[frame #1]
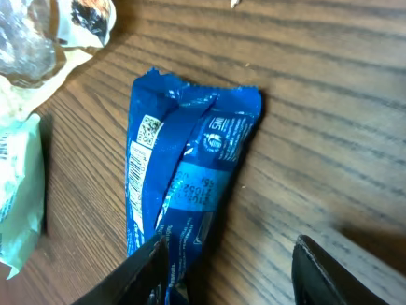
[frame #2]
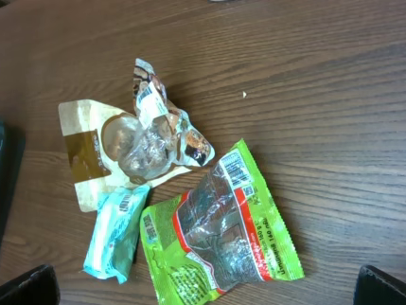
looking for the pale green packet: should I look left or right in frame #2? left
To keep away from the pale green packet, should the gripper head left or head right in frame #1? right
